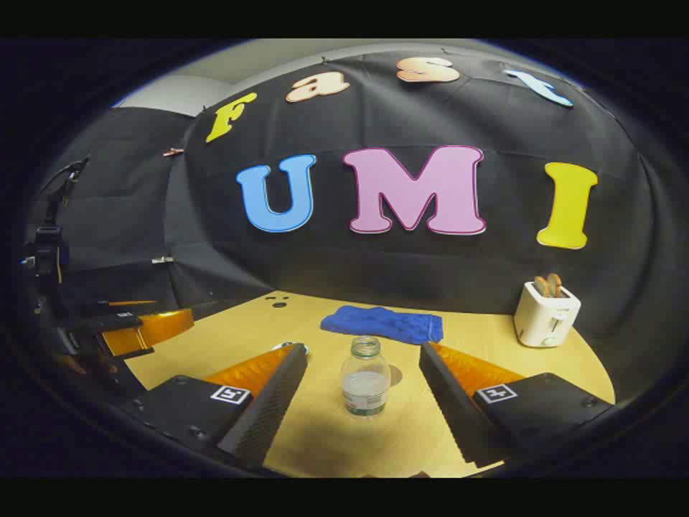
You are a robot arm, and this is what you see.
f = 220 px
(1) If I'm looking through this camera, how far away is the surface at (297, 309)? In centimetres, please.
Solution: The camera is 76.6 cm from the surface at (297, 309).
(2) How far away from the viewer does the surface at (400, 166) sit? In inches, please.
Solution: 20.3 in from the camera.
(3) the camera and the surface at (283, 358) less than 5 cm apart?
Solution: no
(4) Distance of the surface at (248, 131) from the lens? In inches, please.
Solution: Around 23.7 in.
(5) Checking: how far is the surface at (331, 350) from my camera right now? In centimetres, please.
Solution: That's 51.5 cm.
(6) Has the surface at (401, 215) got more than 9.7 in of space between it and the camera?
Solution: yes
